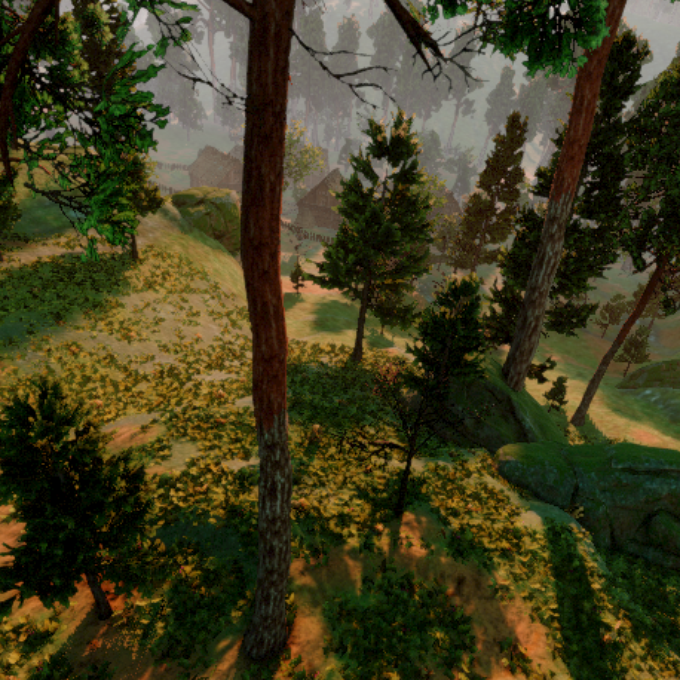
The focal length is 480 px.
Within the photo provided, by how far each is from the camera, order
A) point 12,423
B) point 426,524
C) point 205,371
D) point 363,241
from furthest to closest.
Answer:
1. point 363,241
2. point 205,371
3. point 426,524
4. point 12,423

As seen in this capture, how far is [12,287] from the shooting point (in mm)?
26624

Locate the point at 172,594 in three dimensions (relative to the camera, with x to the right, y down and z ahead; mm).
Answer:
(-3908, 6021, 10922)

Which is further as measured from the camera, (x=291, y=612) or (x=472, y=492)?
(x=472, y=492)

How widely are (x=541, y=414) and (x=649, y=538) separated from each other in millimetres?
11100

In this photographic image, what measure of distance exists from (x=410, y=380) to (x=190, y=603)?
16879 millimetres

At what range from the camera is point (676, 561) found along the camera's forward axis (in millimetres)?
16141

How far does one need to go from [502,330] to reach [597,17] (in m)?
29.4

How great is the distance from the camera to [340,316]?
49.7 metres

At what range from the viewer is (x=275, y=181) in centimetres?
556

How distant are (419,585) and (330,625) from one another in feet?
8.13

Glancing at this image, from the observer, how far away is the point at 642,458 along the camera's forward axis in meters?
17.9

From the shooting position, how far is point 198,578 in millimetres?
11208

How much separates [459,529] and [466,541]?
0.72 m

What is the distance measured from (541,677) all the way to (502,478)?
9287mm

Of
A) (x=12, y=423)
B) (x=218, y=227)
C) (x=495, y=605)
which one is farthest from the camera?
(x=218, y=227)

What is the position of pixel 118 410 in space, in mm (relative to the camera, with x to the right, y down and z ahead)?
(-9389, 3116, 20809)

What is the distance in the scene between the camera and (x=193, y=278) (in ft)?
120

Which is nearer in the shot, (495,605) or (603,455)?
(495,605)

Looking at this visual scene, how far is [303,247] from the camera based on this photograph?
7900 cm

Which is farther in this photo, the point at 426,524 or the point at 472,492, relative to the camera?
the point at 472,492

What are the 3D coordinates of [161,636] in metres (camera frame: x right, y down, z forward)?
(-3.87, 6.45, 10.00)

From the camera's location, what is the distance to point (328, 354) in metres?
36.6
